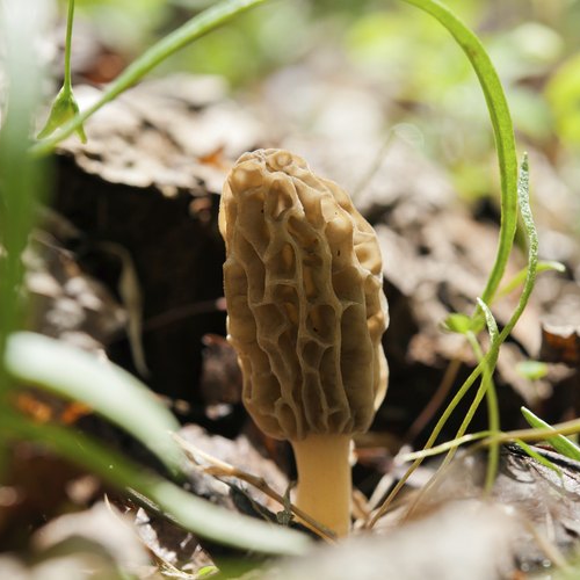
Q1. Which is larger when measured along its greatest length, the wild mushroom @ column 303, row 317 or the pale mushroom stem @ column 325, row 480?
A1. wild mushroom

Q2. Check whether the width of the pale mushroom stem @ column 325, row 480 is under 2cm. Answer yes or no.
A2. yes

